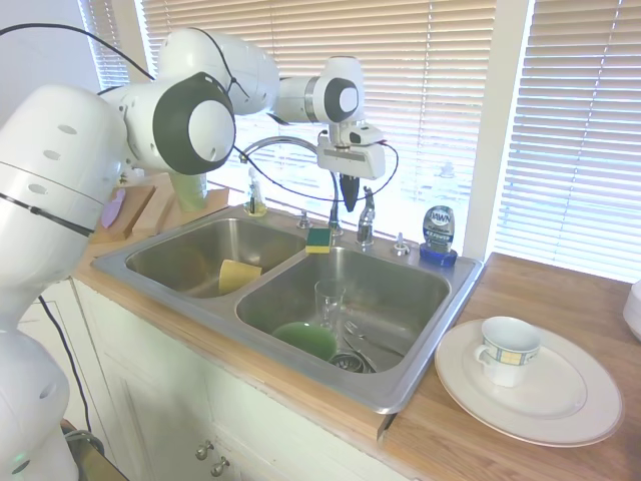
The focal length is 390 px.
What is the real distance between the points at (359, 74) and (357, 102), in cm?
6.6
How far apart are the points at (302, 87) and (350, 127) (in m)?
0.138
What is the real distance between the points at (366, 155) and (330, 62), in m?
0.202
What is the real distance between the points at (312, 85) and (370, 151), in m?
0.179
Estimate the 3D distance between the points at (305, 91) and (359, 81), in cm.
13.1
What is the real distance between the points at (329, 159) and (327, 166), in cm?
2.1
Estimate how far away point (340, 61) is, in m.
0.797
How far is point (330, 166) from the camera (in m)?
0.955
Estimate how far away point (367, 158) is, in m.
0.840
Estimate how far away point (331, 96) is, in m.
0.746
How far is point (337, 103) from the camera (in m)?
0.754
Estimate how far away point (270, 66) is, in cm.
58.0
